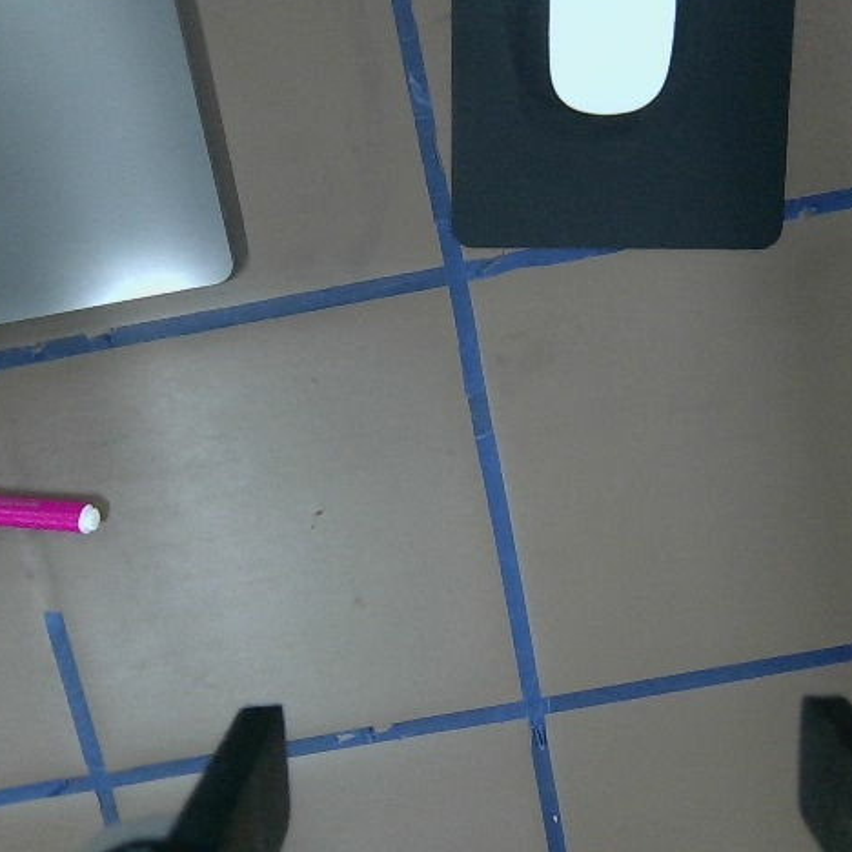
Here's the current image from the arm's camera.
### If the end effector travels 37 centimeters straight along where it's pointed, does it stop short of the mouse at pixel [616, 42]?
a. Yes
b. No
b

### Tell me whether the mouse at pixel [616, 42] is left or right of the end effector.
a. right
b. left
a

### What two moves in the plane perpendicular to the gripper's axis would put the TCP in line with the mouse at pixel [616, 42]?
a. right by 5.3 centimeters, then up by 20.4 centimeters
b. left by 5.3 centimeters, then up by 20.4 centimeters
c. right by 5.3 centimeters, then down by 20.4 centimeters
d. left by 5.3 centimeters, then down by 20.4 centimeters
a

